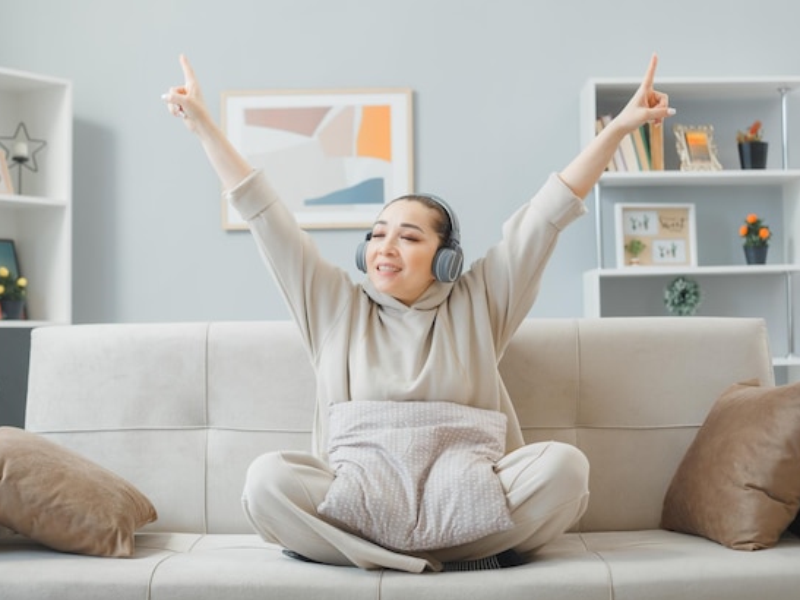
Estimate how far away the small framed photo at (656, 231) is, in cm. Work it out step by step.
Edge pixels: (615, 235), (696, 235)
True size ≈ 29.6 cm
Size in the image = 696 - 615 = 81 px
Focal length ≈ 1050 px
Distance from the camera = focal length · true size / size in the image = 1050 · 29.6 / 81 = 383.7 cm
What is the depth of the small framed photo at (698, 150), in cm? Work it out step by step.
Edge pixels: (674, 126), (722, 169)
True size ≈ 23.2 cm
Size in the image = √((722 - 674)² + (169 - 126)²) = 64 px
Distance from the camera = focal length · true size / size in the image = 1050 · 23.2 / 64 = 380.6 cm
